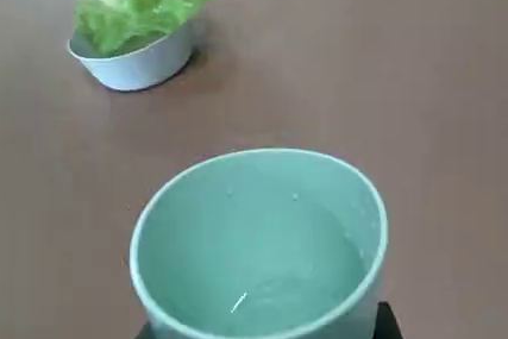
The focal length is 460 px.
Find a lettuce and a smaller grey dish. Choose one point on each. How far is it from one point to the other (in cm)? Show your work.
Lettuce: at (135, 5), depth ≈ 44.1 cm
Smaller grey dish: at (137, 73), depth ≈ 41.6 cm
Difference across the image ≈ 7.1 cm
Depth difference = 44.1 − 41.6 = 2.5 cm
Straight-line distance = √(difference across the image² + depth difference²) = √(7.1² + 2.5²) = 7.5 cm
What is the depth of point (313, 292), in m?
0.164
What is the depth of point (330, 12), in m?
0.479
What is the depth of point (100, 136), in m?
0.401
